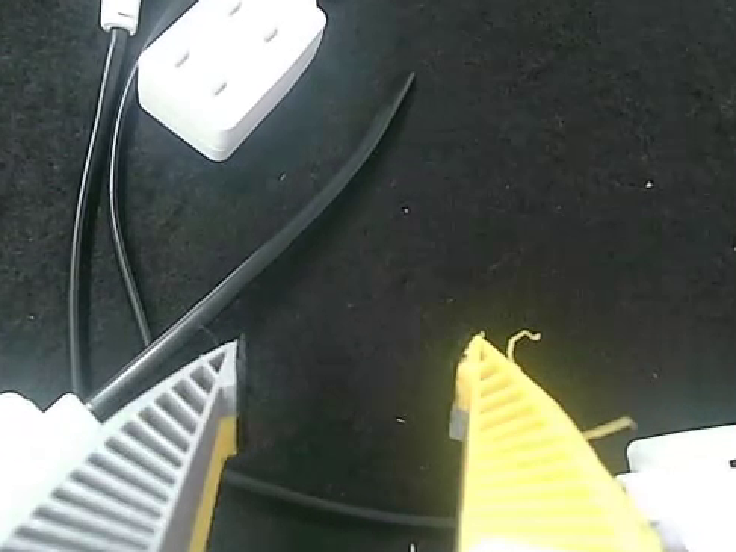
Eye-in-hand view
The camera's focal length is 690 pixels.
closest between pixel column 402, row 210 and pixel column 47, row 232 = Pixel column 47, row 232
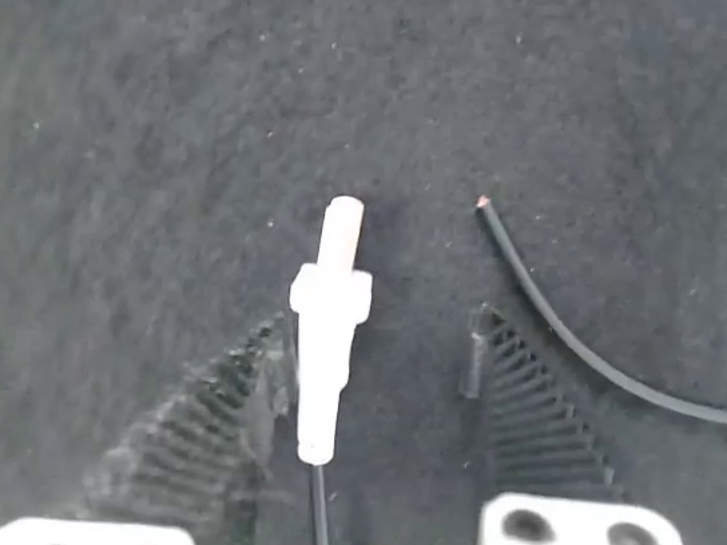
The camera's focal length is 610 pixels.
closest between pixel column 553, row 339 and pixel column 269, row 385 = Pixel column 269, row 385
